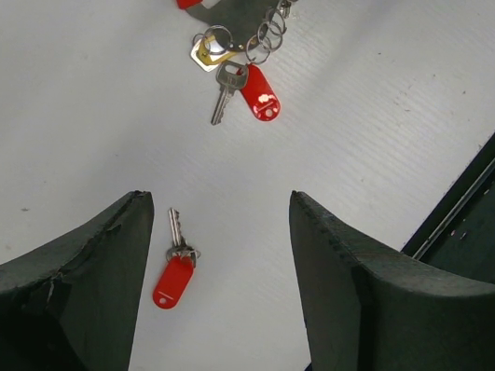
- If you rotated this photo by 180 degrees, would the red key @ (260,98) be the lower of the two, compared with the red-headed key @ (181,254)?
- yes
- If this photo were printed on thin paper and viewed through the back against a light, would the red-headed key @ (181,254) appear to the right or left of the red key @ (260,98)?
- right
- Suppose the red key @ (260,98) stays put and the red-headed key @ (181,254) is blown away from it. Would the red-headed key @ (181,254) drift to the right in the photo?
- no
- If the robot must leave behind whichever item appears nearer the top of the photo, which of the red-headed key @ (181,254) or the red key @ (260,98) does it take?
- the red-headed key
